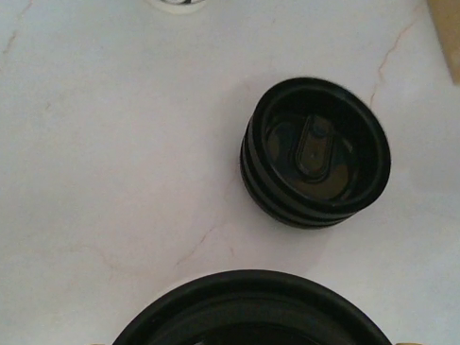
Q: Judging by the image, how wide do you think the black lid at (x=316, y=160) is?
A: About 89 millimetres, judging by the image.
